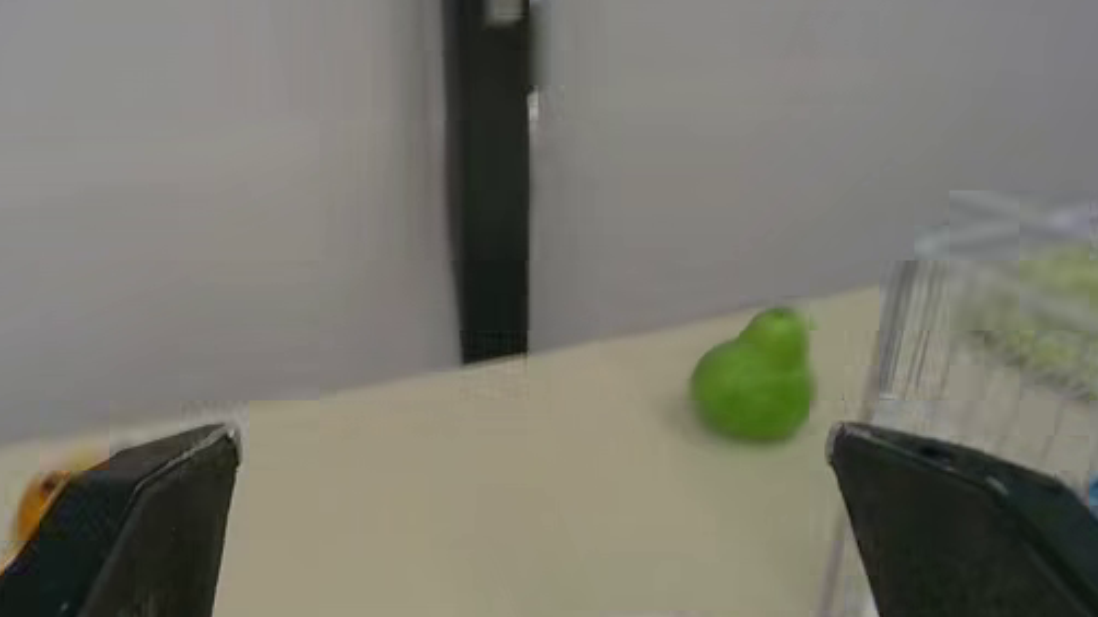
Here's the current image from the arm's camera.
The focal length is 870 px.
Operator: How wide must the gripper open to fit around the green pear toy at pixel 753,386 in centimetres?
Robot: To grasp the green pear toy at pixel 753,386, the gripper must open about 7.2 centimetres.
